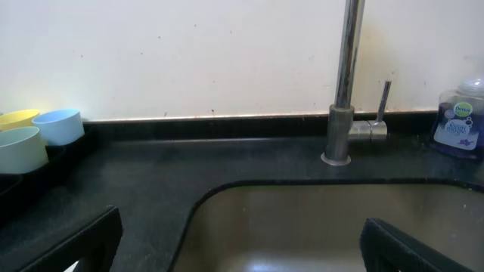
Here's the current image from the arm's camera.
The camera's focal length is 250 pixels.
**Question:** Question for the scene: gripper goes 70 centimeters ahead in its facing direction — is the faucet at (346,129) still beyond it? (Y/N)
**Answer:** N

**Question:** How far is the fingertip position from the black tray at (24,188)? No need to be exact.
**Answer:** roughly 40 centimeters

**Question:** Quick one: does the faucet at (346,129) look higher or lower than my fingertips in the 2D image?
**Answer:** higher

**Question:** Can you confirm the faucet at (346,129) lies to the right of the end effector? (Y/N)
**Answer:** Y

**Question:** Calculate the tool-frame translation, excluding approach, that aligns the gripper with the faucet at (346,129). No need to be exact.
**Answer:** 16 centimeters to the right and 9 centimeters down

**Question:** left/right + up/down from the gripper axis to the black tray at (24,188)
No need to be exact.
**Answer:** 31 centimeters to the left and 15 centimeters down

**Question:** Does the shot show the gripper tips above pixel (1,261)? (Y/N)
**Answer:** Y

